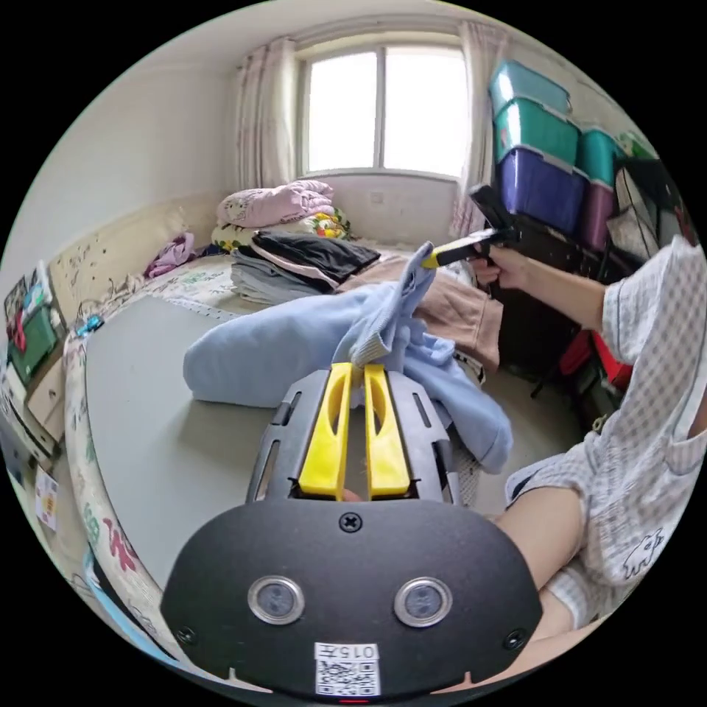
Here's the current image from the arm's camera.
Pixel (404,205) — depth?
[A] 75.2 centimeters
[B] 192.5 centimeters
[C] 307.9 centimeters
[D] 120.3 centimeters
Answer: D
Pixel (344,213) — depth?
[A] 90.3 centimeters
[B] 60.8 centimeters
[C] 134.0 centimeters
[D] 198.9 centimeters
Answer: C
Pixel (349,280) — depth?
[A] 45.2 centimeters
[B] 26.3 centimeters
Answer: A
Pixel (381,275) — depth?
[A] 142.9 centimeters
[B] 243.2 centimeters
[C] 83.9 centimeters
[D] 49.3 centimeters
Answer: D
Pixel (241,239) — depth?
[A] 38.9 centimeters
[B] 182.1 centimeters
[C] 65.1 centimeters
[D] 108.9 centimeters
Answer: D
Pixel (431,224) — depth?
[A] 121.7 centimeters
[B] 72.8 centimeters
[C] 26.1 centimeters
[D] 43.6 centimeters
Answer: A
